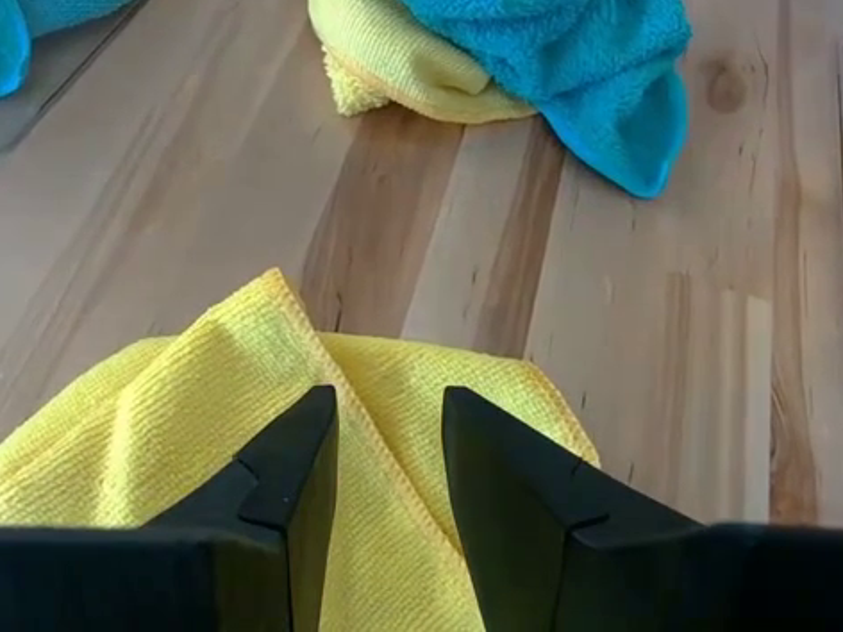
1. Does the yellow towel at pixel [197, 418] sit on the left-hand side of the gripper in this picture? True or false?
True
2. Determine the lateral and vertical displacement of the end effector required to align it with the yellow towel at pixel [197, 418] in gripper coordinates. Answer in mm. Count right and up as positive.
(-49, -23)
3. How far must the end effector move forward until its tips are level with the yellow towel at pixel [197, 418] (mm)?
40
